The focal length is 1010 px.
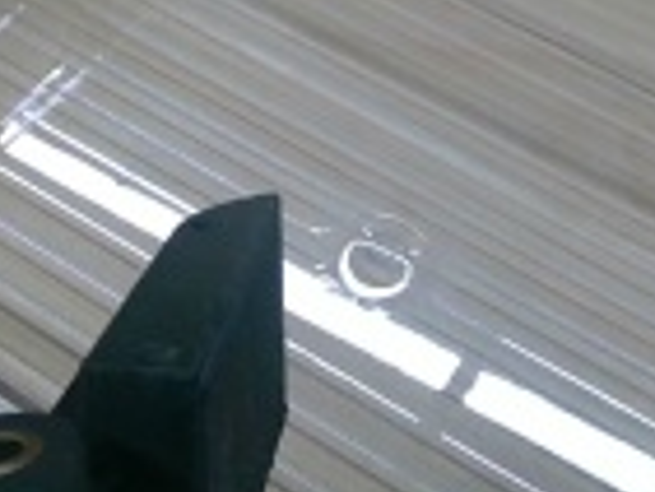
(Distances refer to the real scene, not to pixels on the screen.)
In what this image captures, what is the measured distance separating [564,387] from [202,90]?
3.99 inches

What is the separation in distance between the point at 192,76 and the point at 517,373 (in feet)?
0.32

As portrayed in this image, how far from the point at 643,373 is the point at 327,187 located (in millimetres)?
74

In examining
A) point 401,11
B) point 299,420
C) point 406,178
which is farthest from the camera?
point 401,11

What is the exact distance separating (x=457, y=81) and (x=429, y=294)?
0.06 metres

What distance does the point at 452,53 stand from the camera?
0.23 metres

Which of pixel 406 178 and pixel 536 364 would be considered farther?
pixel 406 178

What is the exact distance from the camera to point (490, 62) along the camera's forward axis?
0.23 meters

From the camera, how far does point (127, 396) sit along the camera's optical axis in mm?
72

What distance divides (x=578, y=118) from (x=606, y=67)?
0.69 inches

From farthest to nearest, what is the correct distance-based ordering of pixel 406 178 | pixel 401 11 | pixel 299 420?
1. pixel 401 11
2. pixel 406 178
3. pixel 299 420

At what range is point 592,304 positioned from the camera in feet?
0.65

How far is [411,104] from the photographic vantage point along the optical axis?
0.734 feet

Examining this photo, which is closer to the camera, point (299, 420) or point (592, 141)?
point (299, 420)

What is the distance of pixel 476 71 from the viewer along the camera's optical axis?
22.9cm

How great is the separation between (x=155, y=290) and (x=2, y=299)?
12.5cm

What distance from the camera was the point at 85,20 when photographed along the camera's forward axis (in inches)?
9.27

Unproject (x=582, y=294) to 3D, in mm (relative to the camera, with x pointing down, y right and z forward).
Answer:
(10, 52, 199)

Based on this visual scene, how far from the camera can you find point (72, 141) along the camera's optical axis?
0.22 metres

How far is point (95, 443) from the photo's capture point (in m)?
0.07

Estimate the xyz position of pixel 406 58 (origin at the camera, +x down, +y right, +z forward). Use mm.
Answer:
(-43, 19, 231)

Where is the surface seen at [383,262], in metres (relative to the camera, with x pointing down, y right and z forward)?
(0.003, 0.012, 0.203)
